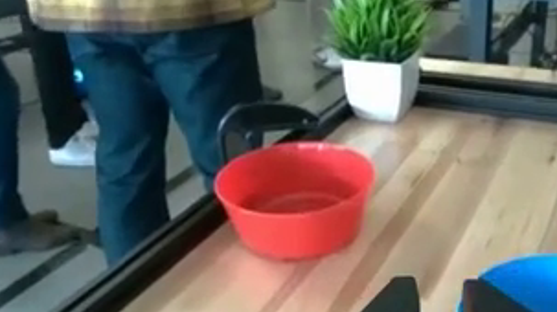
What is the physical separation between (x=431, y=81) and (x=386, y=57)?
5.01 inches

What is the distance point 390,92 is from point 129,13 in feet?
1.306

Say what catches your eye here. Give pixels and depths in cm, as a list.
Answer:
- small potted plant (379, 35): 62.3 cm

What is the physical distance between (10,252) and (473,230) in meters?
1.979

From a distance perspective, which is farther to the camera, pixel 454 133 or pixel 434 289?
pixel 454 133

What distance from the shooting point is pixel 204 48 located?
88.8cm

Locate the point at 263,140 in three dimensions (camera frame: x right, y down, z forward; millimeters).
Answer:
(-12, -15, 623)

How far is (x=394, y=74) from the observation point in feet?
2.068

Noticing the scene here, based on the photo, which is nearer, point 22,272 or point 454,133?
point 454,133

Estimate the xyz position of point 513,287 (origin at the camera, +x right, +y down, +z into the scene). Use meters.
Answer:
(0.138, 0.077, 0.328)

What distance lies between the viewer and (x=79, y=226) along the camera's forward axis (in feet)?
7.264

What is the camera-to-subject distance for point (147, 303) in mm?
418

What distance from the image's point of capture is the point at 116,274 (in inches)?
16.73

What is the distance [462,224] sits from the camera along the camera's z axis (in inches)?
18.08

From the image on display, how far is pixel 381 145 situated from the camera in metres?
0.612

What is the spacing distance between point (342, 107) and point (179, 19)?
293 mm

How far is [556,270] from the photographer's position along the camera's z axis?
0.324 metres
